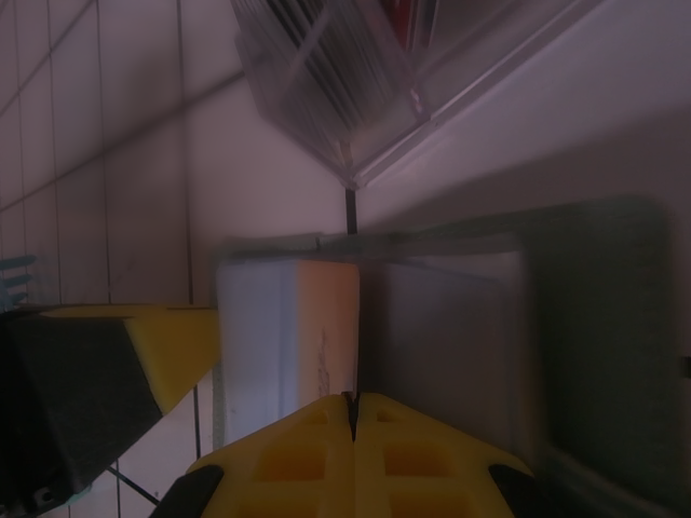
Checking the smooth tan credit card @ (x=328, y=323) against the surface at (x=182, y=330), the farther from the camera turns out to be the surface at (x=182, y=330).
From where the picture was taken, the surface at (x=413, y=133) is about 12 cm away.
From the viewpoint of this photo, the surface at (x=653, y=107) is 8 cm away.
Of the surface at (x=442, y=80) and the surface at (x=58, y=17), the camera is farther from the surface at (x=58, y=17).
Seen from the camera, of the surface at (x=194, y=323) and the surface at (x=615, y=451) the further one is the surface at (x=194, y=323).
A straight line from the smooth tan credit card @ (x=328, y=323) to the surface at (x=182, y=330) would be 7 cm long.
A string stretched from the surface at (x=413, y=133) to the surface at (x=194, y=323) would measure 10 cm.
